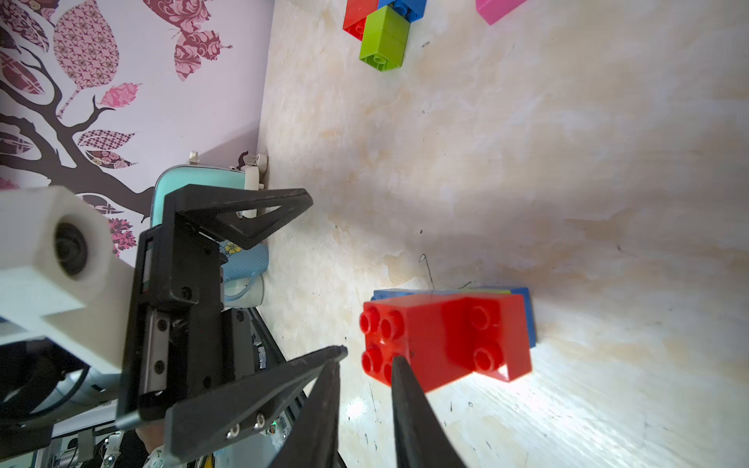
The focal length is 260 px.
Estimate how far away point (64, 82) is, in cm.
50.2
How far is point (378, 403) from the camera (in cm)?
25.5
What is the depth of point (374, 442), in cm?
25.6
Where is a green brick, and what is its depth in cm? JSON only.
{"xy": [386, 30], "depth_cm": 24.3}
